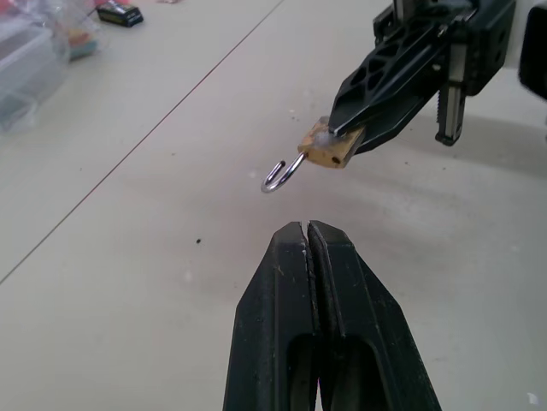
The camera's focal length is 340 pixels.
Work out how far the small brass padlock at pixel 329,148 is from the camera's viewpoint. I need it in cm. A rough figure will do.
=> approx. 14 centimeters
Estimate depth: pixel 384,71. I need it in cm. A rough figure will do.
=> approx. 14 centimeters
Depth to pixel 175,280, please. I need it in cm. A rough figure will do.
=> approx. 19 centimeters
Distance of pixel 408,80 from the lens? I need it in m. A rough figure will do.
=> approx. 0.14 meters
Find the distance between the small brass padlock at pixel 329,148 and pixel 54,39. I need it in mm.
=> approx. 288 millimeters
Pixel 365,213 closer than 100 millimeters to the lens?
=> no
